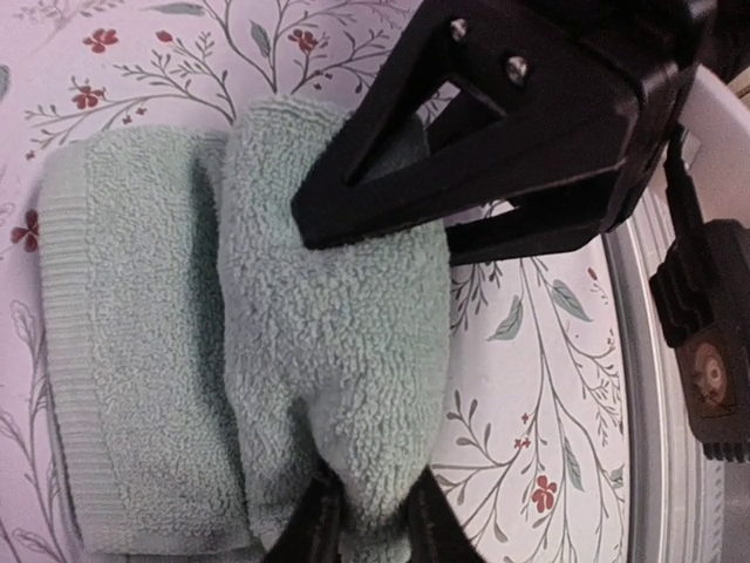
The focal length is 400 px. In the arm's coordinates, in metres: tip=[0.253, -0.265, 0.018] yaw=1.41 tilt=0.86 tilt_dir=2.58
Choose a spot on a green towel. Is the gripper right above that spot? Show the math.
Green towel: pixel (340, 352)
Going straight down, the gripper lands at: (373, 478)
Error right in the image ≈ -0.014 m
Error up in the image ≈ 0.030 m
Image right, in the arm's axes = (cos(yaw), sin(yaw)) = (cos(1.41), sin(1.41)) = (0.160, 0.987)
Image up, in the arm's axes = (-sin(yaw), cos(yaw)) = (-0.987, 0.160)
Move = error right * image right + error up * image up = -0.014 * (0.160, 0.987) + 0.030 * (-0.987, 0.160) = (-0.032, -0.009) m
Goal = tip + move = (0.253, -0.265) + (-0.032, -0.009) = (0.221, -0.274) m
Length of the move = sqrt((-0.032)^2 + (-0.009)^2) = 0.033 m
Lined up (within 0.02 m)? 0.033 >= 0.02, so no
